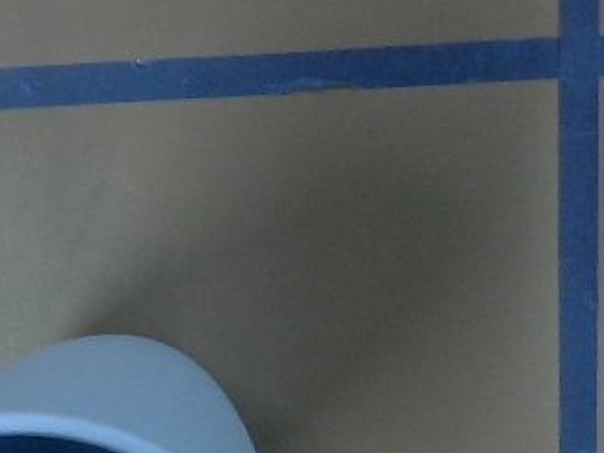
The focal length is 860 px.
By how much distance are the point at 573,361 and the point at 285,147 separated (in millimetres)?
92

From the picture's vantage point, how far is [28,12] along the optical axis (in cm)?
20.7

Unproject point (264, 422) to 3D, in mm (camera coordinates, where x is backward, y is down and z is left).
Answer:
(-221, 51, 10)

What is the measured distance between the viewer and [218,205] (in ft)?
0.704

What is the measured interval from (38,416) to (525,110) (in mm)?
144

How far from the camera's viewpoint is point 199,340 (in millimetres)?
217

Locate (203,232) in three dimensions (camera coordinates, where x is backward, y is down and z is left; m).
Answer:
(-0.215, 0.002, 0.025)

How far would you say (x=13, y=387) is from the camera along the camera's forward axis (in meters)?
0.149

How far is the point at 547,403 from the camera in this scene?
0.739 feet

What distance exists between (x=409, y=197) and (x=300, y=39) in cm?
4.7

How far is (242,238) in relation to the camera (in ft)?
0.708

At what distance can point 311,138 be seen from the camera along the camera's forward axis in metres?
0.215

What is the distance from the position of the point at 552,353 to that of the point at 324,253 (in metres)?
0.064

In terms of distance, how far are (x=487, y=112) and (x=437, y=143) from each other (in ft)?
0.047

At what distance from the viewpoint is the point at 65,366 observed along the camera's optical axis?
169mm

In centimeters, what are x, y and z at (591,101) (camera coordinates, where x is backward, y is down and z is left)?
(-21.8, -3.0, -7.0)

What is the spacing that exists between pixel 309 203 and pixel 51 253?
66 mm

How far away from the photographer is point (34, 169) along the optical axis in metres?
0.211
